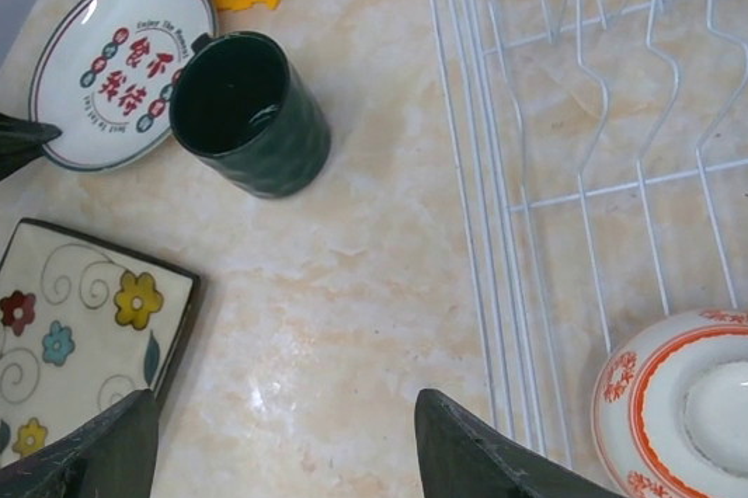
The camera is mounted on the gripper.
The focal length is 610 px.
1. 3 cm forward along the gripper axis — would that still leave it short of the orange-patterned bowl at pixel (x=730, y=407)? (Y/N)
Y.
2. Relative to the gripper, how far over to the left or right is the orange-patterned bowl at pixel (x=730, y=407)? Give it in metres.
0.177 right
